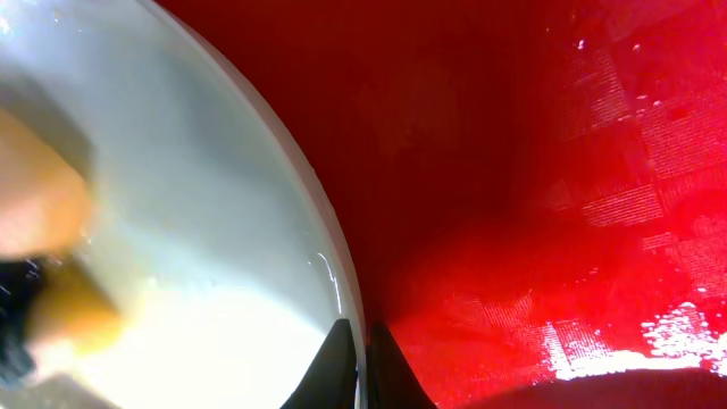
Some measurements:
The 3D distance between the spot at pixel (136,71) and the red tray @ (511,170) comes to 0.09 meters.
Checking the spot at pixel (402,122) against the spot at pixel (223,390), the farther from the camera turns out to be the spot at pixel (223,390).
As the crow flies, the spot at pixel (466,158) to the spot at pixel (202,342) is 0.10 meters.
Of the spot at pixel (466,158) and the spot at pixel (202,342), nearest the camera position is the spot at pixel (466,158).
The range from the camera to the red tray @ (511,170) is 0.07 meters.
